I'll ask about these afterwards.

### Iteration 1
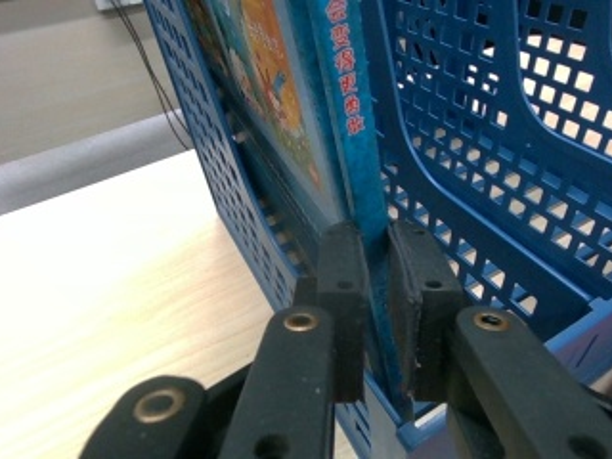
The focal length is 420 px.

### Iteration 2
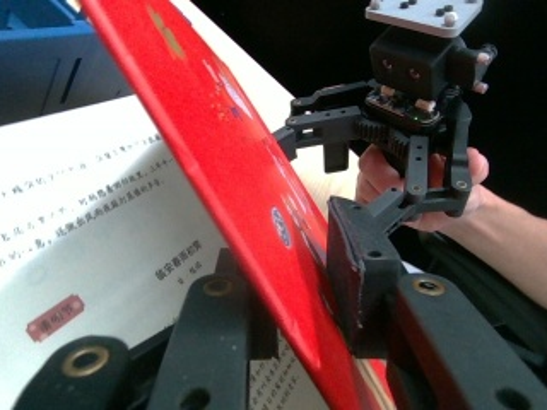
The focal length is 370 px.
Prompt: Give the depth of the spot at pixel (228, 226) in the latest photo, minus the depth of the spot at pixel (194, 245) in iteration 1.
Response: -260 mm

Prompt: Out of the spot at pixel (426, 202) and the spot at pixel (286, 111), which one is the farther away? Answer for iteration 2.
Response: The spot at pixel (286, 111)


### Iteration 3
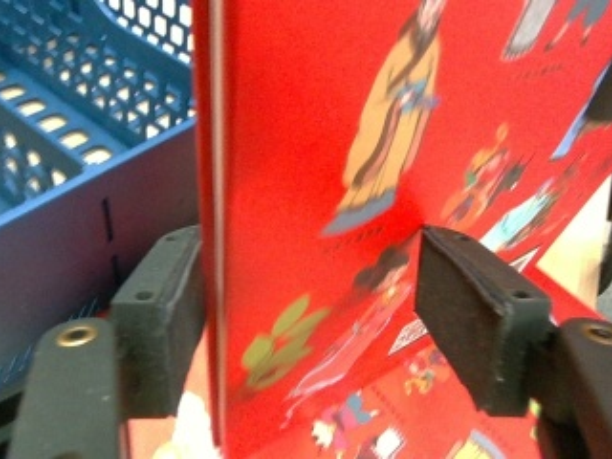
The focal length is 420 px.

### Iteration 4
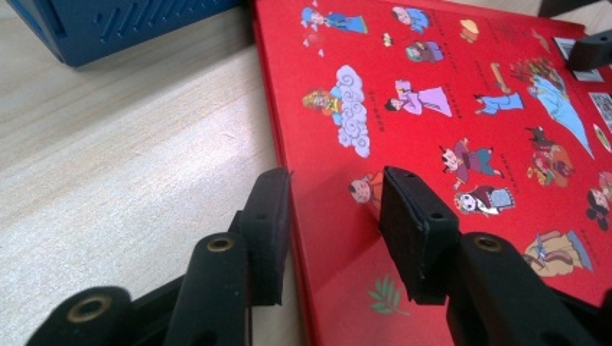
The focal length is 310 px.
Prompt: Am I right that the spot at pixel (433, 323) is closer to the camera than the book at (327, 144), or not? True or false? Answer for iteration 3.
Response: False

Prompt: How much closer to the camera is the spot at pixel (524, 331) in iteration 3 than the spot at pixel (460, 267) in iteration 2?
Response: 320 mm

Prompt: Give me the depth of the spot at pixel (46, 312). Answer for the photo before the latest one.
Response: 163 mm

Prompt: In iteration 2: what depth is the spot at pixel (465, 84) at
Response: 225 mm

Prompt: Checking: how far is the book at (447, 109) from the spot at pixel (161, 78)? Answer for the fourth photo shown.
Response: 128 mm

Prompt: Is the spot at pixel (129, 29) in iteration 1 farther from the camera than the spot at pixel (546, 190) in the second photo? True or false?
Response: True

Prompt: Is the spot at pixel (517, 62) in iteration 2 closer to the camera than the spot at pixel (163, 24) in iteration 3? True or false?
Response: False

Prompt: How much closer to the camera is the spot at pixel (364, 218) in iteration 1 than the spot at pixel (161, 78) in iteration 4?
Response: 28 mm

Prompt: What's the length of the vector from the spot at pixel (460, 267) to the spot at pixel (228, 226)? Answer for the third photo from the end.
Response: 389 mm

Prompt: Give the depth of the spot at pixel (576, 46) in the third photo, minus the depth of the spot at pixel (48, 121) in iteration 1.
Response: -1282 mm

